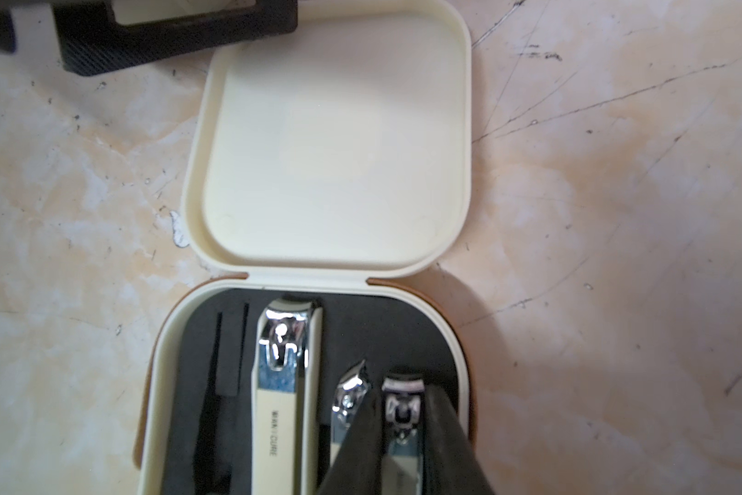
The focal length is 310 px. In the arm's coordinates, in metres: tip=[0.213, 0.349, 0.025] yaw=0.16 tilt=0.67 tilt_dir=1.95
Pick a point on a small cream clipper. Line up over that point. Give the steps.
Small cream clipper: pixel (402, 428)
Going straight down, the gripper lands at: (398, 418)
Error right in the image ≈ 0.002 m
Error up in the image ≈ 0.000 m
Image right, in the arm's axes = (cos(yaw), sin(yaw)) = (cos(0.16), sin(0.16)) = (0.987, 0.159)
Image up, in the arm's axes = (-sin(yaw), cos(yaw)) = (-0.159, 0.987)
Move = error right × image right + error up × image up = 0.002 × (0.987, 0.159) + 0.000 × (-0.159, 0.987) = (0.002, 0.000) m
Goal = tip + move = (0.213, 0.349) + (0.002, 0.000) = (0.215, 0.349) m
Length of the move = √(0.002² + 0.000²) = 0.002 m
Lined up before the move (within 0.02 m)? 0.002 < 0.02, so yes
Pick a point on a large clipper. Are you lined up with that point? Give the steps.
Large clipper: pixel (285, 398)
Going straight down, the gripper lands at: (398, 418)
Error right in the image ≈ -0.039 m
Error up in the image ≈ 0.002 m
Image right, in the arm's axes = (cos(yaw), sin(yaw)) = (cos(0.16), sin(0.16)) = (0.987, 0.159)
Image up, in the arm's axes = (-sin(yaw), cos(yaw)) = (-0.159, 0.987)
Move = error right × image right + error up × image up = -0.039 × (0.987, 0.159) + 0.002 × (-0.159, 0.987) = (-0.039, -0.004) m
Goal = tip + move = (0.213, 0.349) + (-0.039, -0.004) = (0.174, 0.345) m
Length of the move = √((-0.039)² + (-0.004)²) = 0.039 m
Lined up (within 0.02 m)? 0.039 ≥ 0.02, so no
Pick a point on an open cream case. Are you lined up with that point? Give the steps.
Open cream case: pixel (332, 137)
Going straight down, the gripper lands at: (398, 418)
Error right in the image ≈ -0.029 m
Error up in the image ≈ 0.094 m
Image right, in the arm's axes = (cos(yaw), sin(yaw)) = (cos(0.16), sin(0.16)) = (0.987, 0.159)
Image up, in the arm's axes = (-sin(yaw), cos(yaw)) = (-0.159, 0.987)
Move = error right × image right + error up × image up = -0.029 × (0.987, 0.159) + 0.094 × (-0.159, 0.987) = (-0.044, 0.088) m
Goal = tip + move = (0.213, 0.349) + (-0.044, 0.088) = (0.169, 0.437) m
Length of the move = √((-0.044)² + 0.088²) = 0.098 m
Lined up (within 0.02 m)? 0.098 ≥ 0.02, so no
